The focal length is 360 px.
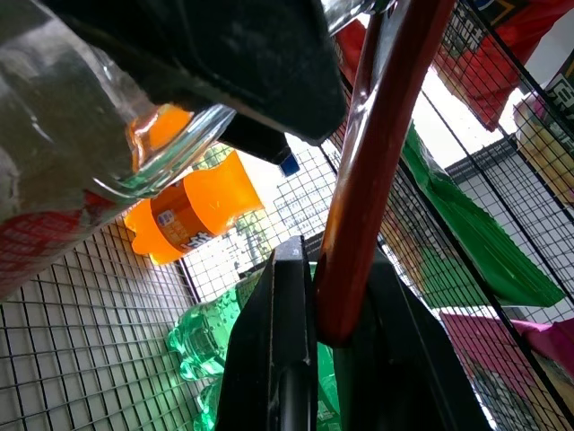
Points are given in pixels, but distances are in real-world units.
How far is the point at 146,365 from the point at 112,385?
0.191 feet

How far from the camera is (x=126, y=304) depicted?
0.344m

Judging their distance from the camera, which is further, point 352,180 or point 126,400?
point 126,400

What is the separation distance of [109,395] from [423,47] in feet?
0.956

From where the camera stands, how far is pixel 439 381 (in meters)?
0.057

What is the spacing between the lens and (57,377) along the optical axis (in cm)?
21.6

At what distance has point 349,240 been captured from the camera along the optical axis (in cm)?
6.1

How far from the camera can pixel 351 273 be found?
0.204 ft

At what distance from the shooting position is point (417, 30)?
0.185ft

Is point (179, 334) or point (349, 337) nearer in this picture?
point (349, 337)

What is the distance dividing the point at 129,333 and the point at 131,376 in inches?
1.72

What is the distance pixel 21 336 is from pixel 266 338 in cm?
21.6

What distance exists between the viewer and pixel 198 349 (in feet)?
1.188

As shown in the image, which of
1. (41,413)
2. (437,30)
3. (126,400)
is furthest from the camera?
(126,400)

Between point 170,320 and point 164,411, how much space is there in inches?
4.71

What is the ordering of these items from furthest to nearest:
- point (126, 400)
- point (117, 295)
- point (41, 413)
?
point (117, 295)
point (126, 400)
point (41, 413)

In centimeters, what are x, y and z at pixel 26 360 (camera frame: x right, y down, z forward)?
(-14.8, 8.3, 20.1)

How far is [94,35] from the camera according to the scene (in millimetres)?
40

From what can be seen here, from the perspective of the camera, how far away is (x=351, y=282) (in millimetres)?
63

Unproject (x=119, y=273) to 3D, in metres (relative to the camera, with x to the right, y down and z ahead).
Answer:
(-0.169, 0.059, 0.363)

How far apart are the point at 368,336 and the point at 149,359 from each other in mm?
321

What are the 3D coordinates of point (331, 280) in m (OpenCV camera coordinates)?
(0.009, 0.012, 0.064)

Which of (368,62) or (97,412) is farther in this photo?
(97,412)
